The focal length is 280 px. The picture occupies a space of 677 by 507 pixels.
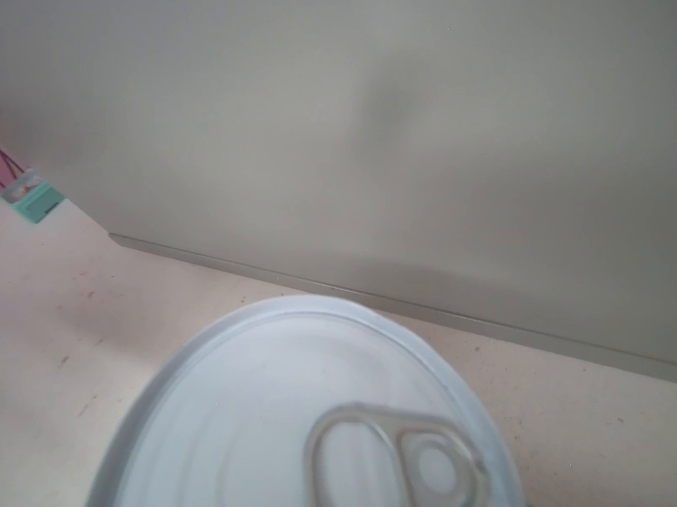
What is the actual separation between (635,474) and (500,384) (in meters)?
0.066

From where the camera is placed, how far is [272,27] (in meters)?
0.085

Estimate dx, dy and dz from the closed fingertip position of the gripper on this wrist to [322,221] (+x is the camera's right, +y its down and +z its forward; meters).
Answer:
(0.004, -0.067, 0.067)

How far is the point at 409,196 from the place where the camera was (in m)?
0.128

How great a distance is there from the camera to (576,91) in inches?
3.30

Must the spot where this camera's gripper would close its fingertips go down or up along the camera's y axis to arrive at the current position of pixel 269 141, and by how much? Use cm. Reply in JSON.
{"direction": "up", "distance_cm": 9.6}

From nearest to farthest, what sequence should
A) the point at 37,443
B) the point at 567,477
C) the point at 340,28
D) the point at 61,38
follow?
the point at 340,28, the point at 61,38, the point at 567,477, the point at 37,443

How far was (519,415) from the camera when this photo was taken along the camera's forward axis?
192 millimetres

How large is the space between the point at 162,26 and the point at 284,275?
0.567ft

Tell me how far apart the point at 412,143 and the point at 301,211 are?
71 millimetres

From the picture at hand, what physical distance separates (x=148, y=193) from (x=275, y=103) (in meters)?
0.140

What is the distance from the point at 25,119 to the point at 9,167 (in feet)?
1.545

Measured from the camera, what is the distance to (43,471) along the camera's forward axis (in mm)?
190

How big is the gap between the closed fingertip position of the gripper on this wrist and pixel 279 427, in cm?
5.2

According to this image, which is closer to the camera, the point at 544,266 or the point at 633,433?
the point at 544,266

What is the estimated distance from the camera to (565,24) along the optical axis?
0.073m

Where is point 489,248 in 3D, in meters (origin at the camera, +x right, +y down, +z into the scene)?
(0.068, -0.002, 0.143)

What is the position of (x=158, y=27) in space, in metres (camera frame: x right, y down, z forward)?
(-0.063, -0.074, 0.091)

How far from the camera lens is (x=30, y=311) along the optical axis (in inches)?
10.43

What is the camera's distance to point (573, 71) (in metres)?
0.081

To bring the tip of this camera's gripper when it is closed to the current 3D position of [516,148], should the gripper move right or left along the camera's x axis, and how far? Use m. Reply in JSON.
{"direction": "right", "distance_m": 0.070}

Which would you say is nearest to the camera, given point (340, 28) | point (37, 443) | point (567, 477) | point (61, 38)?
point (340, 28)

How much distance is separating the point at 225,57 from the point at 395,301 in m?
0.175

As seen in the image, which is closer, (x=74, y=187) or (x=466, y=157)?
(x=466, y=157)

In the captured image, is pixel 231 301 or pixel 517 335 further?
pixel 231 301

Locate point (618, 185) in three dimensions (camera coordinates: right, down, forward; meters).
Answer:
(0.087, -0.020, 0.103)

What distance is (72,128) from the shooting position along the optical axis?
149 millimetres
